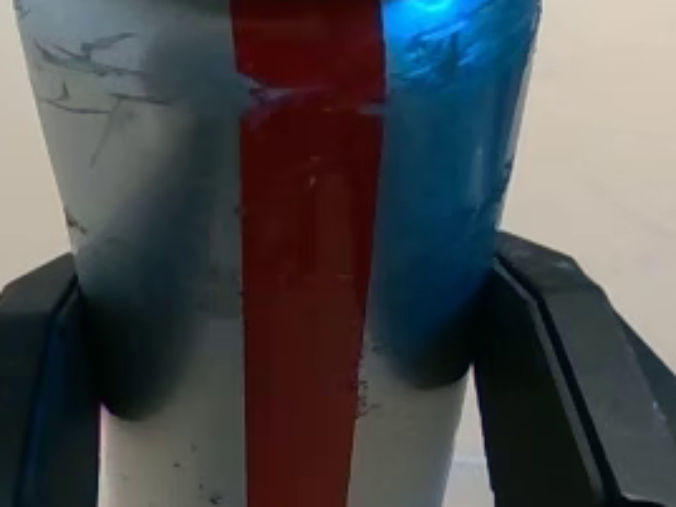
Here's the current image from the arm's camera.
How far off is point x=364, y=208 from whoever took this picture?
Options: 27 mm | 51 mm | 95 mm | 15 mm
95 mm
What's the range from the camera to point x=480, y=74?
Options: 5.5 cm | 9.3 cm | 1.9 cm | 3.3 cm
9.3 cm
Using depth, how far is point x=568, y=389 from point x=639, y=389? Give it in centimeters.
0.6 cm
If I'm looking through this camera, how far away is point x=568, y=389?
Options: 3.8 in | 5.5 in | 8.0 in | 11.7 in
3.8 in
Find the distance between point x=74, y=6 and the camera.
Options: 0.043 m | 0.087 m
0.087 m
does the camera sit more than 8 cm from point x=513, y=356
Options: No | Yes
Yes
